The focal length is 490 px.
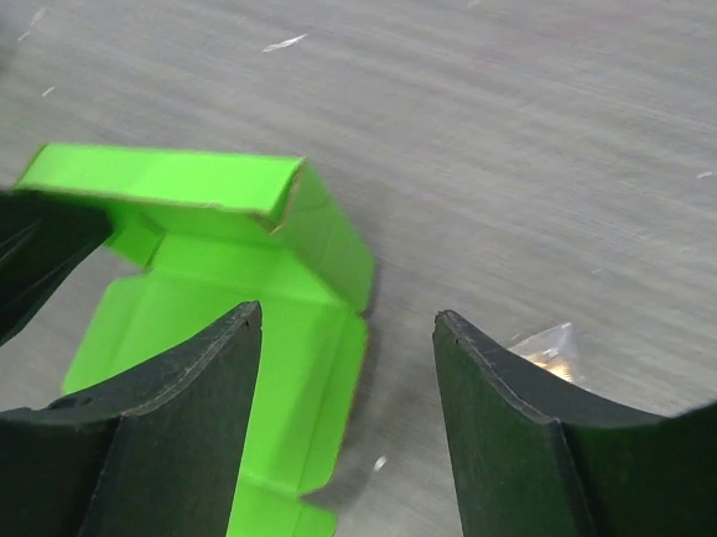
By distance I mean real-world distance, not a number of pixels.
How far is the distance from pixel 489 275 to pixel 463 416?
5.19 inches

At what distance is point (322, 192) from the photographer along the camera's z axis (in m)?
0.171

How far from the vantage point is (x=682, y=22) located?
25.1 centimetres

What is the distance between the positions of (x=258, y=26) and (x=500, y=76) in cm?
15.0

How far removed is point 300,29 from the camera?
28.9 centimetres

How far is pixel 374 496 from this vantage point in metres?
0.213

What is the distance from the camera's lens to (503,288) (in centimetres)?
22.9

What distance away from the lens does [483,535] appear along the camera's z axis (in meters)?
0.095

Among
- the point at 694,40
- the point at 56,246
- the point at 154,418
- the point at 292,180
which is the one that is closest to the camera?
the point at 154,418

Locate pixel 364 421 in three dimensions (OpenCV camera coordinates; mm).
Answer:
(3, 70, 222)

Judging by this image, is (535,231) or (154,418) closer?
(154,418)

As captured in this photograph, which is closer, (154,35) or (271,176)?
(271,176)

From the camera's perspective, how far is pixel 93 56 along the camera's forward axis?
0.309 m

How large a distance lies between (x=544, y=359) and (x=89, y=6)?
360 mm

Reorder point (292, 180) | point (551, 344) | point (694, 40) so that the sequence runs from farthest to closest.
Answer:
point (694, 40) → point (551, 344) → point (292, 180)

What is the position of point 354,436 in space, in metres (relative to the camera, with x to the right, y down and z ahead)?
(-0.002, 0.076, 0.221)

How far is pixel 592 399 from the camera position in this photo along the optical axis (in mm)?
80

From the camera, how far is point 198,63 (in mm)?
294

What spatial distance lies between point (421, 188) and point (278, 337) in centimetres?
10.6

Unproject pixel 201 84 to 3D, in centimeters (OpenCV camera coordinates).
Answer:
(-9.5, -11.1, 28.9)

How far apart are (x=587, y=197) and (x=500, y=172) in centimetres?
4.3

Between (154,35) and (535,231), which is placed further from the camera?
(154,35)

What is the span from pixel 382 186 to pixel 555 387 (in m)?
0.180
